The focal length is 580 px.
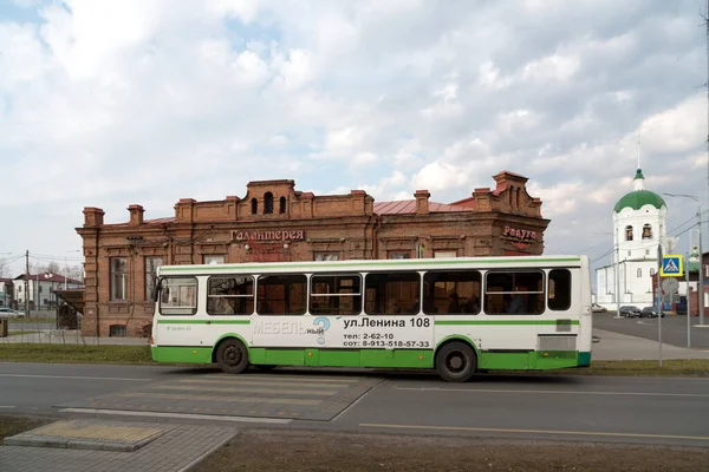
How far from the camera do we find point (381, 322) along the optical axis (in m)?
14.2

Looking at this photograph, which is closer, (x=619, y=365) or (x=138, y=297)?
(x=619, y=365)

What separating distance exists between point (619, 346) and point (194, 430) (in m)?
22.2

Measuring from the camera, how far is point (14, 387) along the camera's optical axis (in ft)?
43.1

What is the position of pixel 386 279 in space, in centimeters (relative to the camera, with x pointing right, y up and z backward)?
(80, -106, -1440)

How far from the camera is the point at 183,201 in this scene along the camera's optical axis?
30125mm

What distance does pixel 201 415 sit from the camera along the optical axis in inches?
378

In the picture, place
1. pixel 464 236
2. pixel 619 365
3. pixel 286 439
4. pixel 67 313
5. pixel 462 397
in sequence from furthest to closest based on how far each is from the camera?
1. pixel 67 313
2. pixel 464 236
3. pixel 619 365
4. pixel 462 397
5. pixel 286 439

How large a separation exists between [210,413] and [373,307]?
18.3 feet

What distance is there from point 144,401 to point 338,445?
5.02m

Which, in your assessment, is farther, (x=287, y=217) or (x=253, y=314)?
(x=287, y=217)

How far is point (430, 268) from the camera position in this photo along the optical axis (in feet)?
46.3

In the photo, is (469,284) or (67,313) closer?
(469,284)

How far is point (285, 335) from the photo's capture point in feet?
48.9

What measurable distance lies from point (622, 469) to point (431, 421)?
3286 mm

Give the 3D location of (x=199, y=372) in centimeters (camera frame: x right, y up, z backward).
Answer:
(-430, -378, -1616)

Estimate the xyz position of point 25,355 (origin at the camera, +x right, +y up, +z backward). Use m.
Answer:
(-11.84, -4.32, -20.98)

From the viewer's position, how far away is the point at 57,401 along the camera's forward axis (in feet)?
36.5

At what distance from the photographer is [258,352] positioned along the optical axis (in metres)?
15.1

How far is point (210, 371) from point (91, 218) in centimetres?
1899

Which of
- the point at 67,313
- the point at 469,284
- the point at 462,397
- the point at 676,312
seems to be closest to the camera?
the point at 462,397

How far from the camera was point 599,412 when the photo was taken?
32.3 feet

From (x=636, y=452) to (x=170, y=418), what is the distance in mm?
6855
